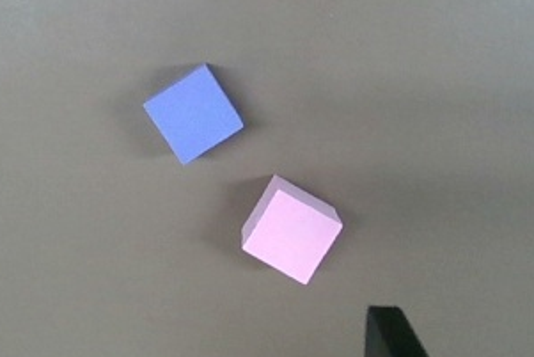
Starting at the purple cube at (293, 228) in the picture, which direction, right or left, leads horizontally to the light blue cube at (190, 112)?
[A] left [B] right
Answer: A
To check whether a tray fits between them, you run a ruler from the light blue cube at (190, 112) toward the purple cube at (293, 228). Which way in the picture does it point, left or right?
[A] right [B] left
Answer: A
Cropping in from just one edge, from which edge, bottom or top, would the light blue cube at (190, 112) survive longer than the purple cube at (293, 228)?
[A] bottom [B] top
Answer: A
